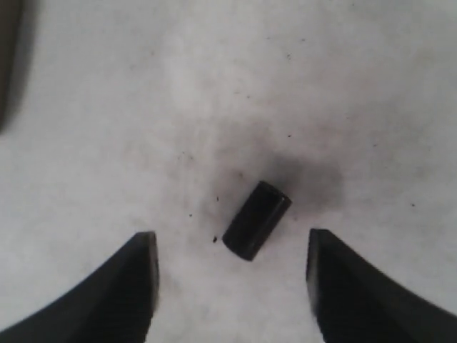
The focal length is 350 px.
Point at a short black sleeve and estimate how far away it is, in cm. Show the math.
Location: (257, 219)
Edge pixels: (234, 252), (277, 189)
Size in the image = √((277 − 234)² + (252 − 189)²) = 76 px
True size ≈ 3.4 cm
Depth = focal length × true size / size in the image = 350 × 3.4 / 76 = 15.7 cm
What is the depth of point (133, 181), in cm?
17.4
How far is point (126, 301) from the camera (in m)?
0.076
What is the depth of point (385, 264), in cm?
16.0
